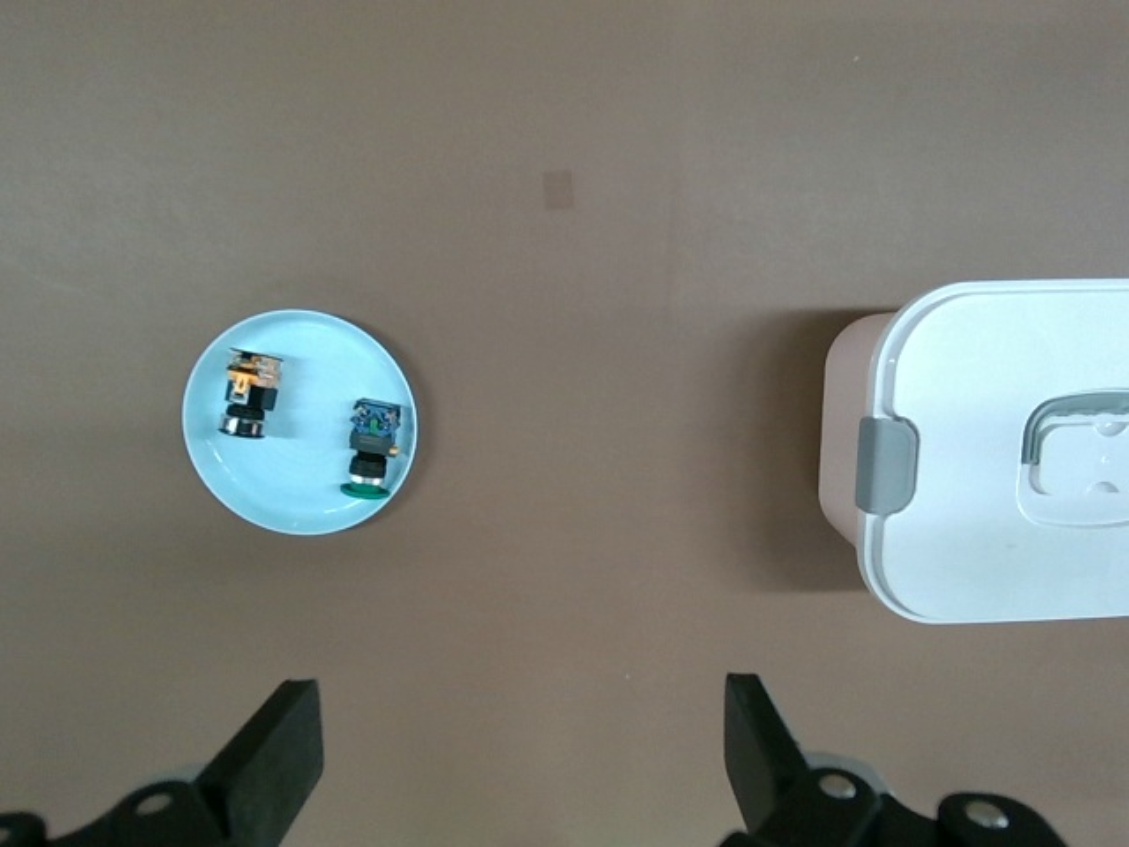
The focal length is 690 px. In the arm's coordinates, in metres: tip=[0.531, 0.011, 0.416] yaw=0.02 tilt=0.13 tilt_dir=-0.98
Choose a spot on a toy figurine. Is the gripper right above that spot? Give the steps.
Toy figurine: at (253, 371)
Spot straight below the gripper: (523, 409)
Gap right in the picture ≈ -0.206 m
Gap up in the picture ≈ 0.043 m
Picture right, in the arm's axes = (cos(yaw), sin(yaw)) = (cos(0.02), sin(0.02)) = (1.000, 0.020)
Picture up, in the arm's axes = (-sin(yaw), cos(yaw)) = (-0.020, 1.000)
Move = gap right × picture right + gap up × picture up = -0.206 × (1.000, 0.020) + 0.043 × (-0.020, 1.000) = (-0.207, 0.039) m
New position = tip + move = (0.531, 0.011) + (-0.207, 0.039) = (0.324, 0.050) m
Length of the move = √((-0.207)² + 0.039²) = 0.211 m
Lined up (within 0.02 m)? 0.211 ≥ 0.02, so no
